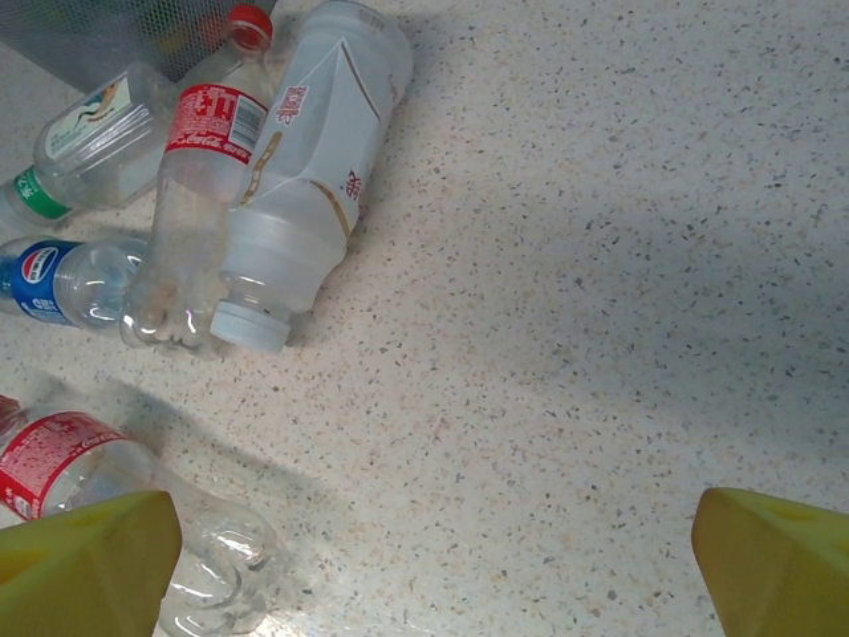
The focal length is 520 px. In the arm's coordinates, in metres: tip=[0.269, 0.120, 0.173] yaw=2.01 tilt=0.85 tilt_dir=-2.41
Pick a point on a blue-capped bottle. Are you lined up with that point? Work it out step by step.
Blue-capped bottle: pixel (57, 282)
Spot straight below the gripper: (544, 512)
Gap right in the image ≈ -0.271 m
Gap up in the image ≈ 0.131 m
Image right, in the arm's axes = (cos(yaw), sin(yaw)) = (cos(2.01), sin(2.01)) = (-0.425, 0.905)
Image up, in the arm's axes = (-sin(yaw), cos(yaw)) = (-0.905, -0.425)
Move = gap right * image right + gap up * image up = -0.271 * (-0.425, 0.905) + 0.131 * (-0.905, -0.425) = (-0.003, -0.301) m
New position = tip + move = (0.269, 0.120) + (-0.003, -0.301) = (0.266, -0.181) m
Length of the move = sqrt((-0.003)^2 + (-0.301)^2) = 0.301 m
Lined up (within 0.02 m)? 0.301 >= 0.02, so no
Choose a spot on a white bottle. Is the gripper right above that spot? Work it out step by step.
White bottle: pixel (296, 209)
Spot straight below the gripper: (544, 512)
Gap right in the image ≈ -0.106 m
Gap up in the image ≈ 0.146 m
Image right, in the arm's axes = (cos(yaw), sin(yaw)) = (cos(2.01), sin(2.01)) = (-0.425, 0.905)
Image up, in the arm's axes = (-sin(yaw), cos(yaw)) = (-0.905, -0.425)
Move = gap right * image right + gap up * image up = -0.106 * (-0.425, 0.905) + 0.146 * (-0.905, -0.425) = (-0.087, -0.158) m
New position = tip + move = (0.269, 0.120) + (-0.087, -0.158) = (0.182, -0.038) m
Length of the move = sqrt((-0.087)^2 + (-0.158)^2) = 0.180 m
Lined up (within 0.02 m)? 0.180 >= 0.02, so no
